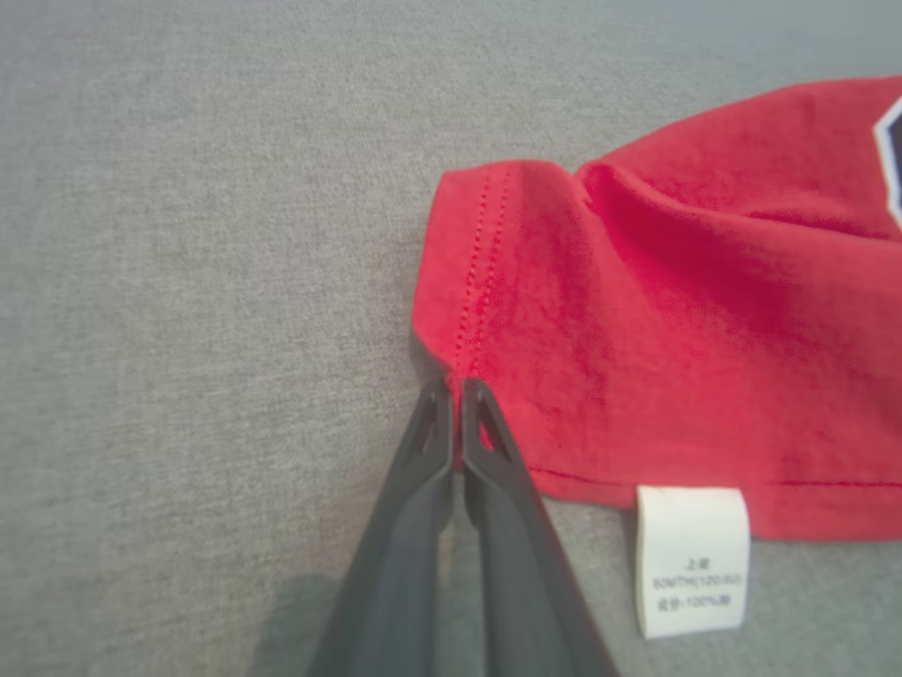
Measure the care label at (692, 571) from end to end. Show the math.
True size ~ 3.2 cm
Edge pixels: (692, 632), (693, 488)
Size in the image = sqrt((693 - 692)**2 + (632 - 488)**2) = 144 px
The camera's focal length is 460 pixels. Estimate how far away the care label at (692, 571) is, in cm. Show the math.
Depth = focal length * true size / size in the image = 460 * 3.2 / 144 = 10.2 cm
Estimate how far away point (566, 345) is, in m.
0.113
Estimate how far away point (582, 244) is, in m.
0.114
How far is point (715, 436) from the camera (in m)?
0.110
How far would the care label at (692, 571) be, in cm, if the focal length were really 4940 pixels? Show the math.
Depth = focal length * true size / size in the image = 4940 * 3.2 / 144 = 109.8 cm
